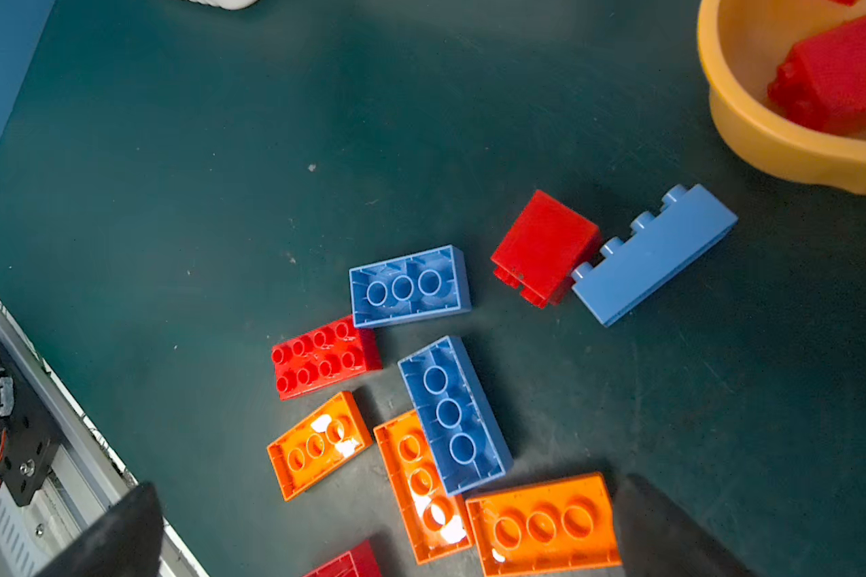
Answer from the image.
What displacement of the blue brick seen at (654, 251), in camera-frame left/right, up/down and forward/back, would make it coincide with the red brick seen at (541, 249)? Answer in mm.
39 mm to the left, 1 mm up, 23 mm forward
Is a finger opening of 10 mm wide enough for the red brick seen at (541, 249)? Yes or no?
no
